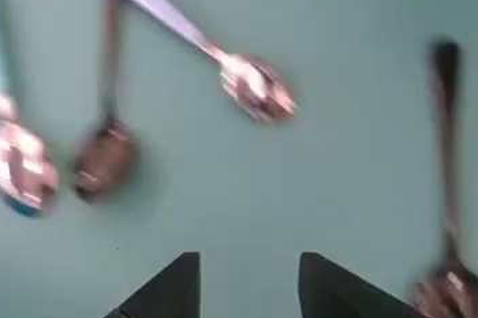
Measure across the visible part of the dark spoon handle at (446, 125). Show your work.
Real span ≈ 11.3 cm
Opposite edges: (446, 40), (446, 259)
Span in the image = 259 − 40 = 219 px
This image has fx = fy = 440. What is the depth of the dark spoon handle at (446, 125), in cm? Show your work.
Depth = focal length × real span ÷ span in the image = 440 × 11.3 ÷ 219 = 22.7 cm
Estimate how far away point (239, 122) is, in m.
0.247
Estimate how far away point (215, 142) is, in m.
0.247
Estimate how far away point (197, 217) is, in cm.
24.1
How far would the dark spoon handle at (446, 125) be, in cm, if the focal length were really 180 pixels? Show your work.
Depth = focal length × real span ÷ span in the image = 180 × 11.3 ÷ 219 = 9.3 cm
